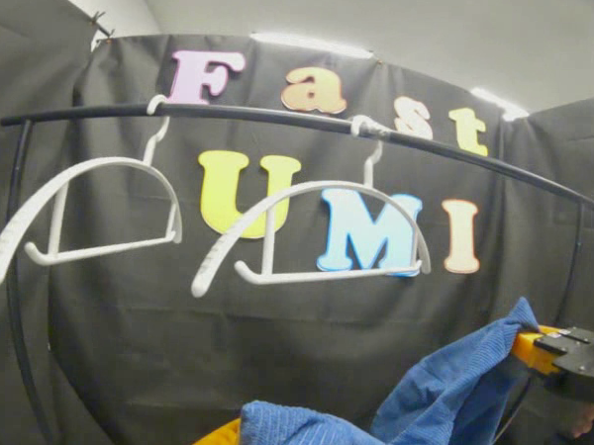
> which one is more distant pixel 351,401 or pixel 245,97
Pixel 245,97
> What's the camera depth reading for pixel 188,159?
About 39.6 inches
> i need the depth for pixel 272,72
About 43.0 inches
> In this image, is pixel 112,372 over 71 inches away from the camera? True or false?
False
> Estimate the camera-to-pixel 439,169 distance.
About 42.1 inches
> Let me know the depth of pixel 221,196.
About 40.5 inches
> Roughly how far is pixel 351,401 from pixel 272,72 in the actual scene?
About 55.0 inches
